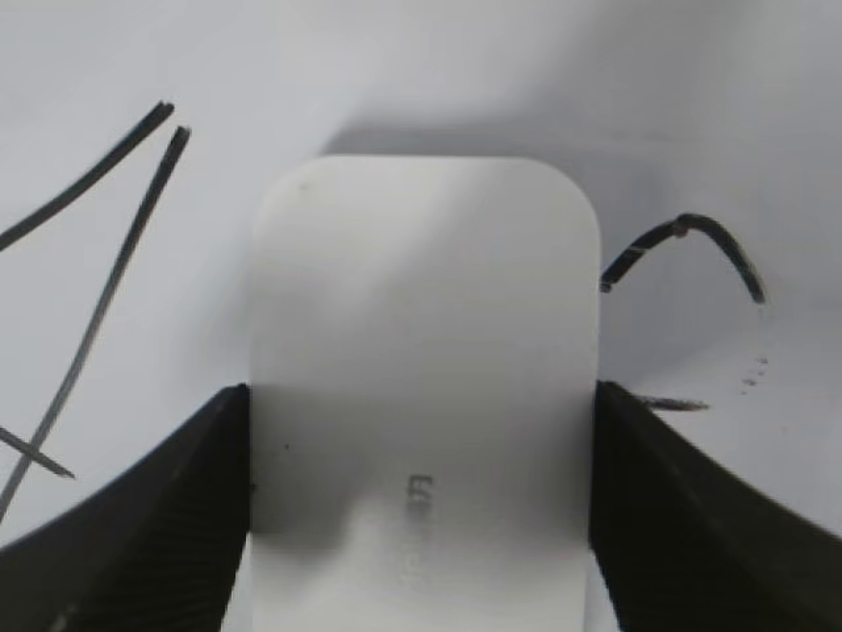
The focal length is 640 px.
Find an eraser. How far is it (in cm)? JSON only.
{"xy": [421, 303], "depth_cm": 11.3}
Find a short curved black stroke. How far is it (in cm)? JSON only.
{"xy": [724, 240], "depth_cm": 14.8}
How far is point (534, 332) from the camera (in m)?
0.112
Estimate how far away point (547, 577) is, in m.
0.113
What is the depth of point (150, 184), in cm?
14.8
